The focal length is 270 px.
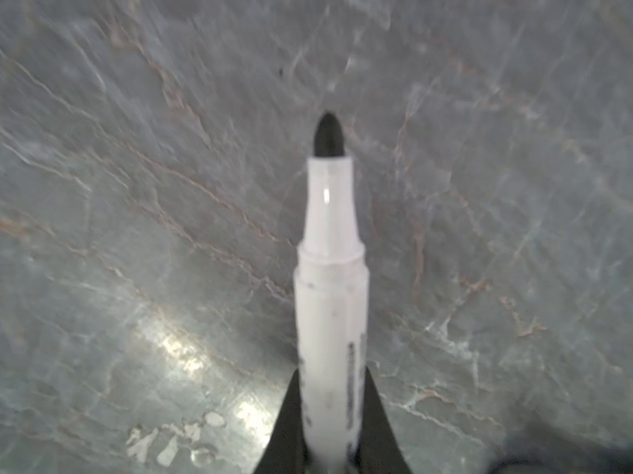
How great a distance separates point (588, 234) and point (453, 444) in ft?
0.337

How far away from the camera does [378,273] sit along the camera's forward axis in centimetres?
10.5

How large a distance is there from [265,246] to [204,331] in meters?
0.038

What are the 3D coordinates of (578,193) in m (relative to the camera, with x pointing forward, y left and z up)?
(0.108, -0.110, 0.017)

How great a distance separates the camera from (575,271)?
0.112 meters

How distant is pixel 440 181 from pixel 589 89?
72mm

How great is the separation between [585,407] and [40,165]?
237 millimetres

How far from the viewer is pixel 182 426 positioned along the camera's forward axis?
10.6 cm

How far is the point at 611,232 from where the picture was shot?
0.365 ft

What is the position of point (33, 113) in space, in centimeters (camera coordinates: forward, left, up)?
(9.2, 9.4, 3.9)

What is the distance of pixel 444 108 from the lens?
10.1cm

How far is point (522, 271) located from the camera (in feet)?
0.361

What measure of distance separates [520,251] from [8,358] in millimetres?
198

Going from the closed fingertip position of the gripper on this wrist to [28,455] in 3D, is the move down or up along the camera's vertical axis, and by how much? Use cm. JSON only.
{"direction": "down", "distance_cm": 2.5}

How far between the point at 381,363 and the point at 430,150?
0.082 metres

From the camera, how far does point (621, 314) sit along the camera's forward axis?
4.55 inches

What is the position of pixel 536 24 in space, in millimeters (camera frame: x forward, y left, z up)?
(100, -86, 78)

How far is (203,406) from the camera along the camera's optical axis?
0.347ft

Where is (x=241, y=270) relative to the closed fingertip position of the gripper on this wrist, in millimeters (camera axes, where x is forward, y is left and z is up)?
(7, 30, 38)

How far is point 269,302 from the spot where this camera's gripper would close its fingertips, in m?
0.034

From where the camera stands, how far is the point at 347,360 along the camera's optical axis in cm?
6.1

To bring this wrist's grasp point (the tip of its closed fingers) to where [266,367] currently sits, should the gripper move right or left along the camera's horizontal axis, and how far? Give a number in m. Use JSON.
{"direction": "left", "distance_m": 0.022}
